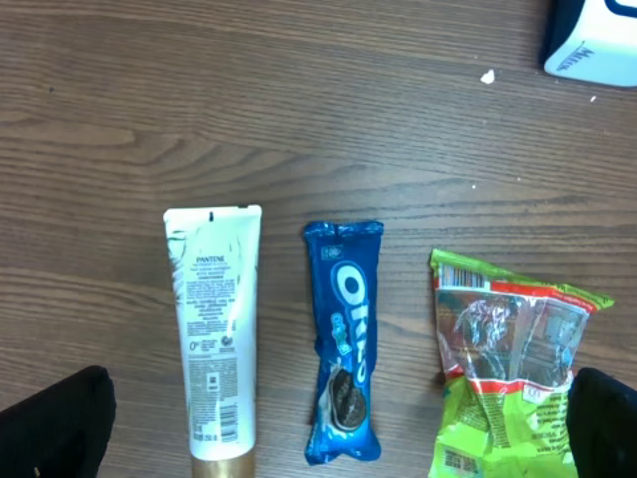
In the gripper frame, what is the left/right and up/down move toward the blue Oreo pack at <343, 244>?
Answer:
Shift 7 millimetres right and 75 millimetres down.
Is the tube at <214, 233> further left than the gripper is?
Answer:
Yep.
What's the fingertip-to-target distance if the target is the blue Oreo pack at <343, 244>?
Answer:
Estimated at 235 millimetres.
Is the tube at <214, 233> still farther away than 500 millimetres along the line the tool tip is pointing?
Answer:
Nope.
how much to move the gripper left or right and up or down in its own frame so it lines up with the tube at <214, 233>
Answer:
Move 95 millimetres left and 72 millimetres down.
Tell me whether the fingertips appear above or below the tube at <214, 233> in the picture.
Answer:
In the picture, the fingertips are below the tube at <214, 233>.
